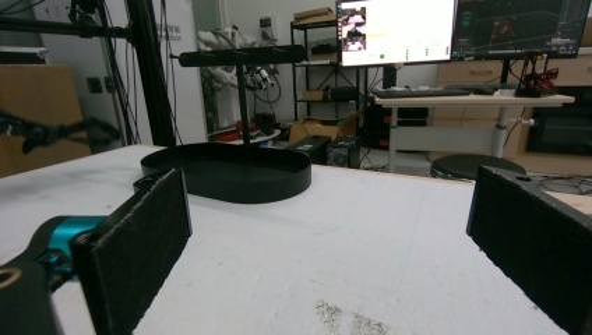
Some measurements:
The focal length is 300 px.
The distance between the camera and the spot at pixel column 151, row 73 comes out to 4.7 feet.
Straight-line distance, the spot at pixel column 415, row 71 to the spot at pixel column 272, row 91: 5.1 feet.
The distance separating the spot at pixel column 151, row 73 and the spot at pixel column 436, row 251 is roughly 4.9 feet.
